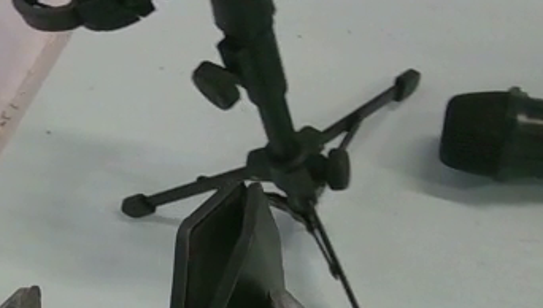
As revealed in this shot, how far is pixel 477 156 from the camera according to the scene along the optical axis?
14.70 inches

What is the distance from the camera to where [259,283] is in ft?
0.48

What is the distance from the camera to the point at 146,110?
47.9cm

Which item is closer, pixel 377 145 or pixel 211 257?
pixel 211 257

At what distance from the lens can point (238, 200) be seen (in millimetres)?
153

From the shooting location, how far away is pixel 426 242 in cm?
38.6

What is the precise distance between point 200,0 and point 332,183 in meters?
0.24

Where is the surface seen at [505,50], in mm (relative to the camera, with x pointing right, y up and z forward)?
(140, 62, 451)

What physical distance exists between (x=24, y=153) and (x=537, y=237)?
0.34 metres

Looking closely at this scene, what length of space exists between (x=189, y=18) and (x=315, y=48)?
10.4 centimetres

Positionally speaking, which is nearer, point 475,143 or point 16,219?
point 475,143

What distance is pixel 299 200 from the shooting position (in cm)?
34.9

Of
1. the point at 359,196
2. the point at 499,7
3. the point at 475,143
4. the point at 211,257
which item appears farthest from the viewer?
the point at 499,7

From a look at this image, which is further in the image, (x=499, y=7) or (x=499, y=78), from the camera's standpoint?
(x=499, y=7)

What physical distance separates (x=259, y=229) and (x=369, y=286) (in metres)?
0.24

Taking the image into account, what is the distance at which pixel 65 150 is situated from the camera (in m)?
0.47

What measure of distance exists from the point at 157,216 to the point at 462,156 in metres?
0.18

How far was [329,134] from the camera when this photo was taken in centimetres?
38.0

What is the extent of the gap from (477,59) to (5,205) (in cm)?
32.2

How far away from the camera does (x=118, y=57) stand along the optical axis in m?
0.52

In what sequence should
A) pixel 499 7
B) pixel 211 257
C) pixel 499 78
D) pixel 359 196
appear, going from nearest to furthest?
pixel 211 257 → pixel 359 196 → pixel 499 78 → pixel 499 7

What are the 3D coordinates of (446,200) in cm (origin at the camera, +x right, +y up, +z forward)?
(9.6, -2.7, 39.8)

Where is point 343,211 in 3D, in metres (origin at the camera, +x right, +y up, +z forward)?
(0.040, -0.034, 0.406)
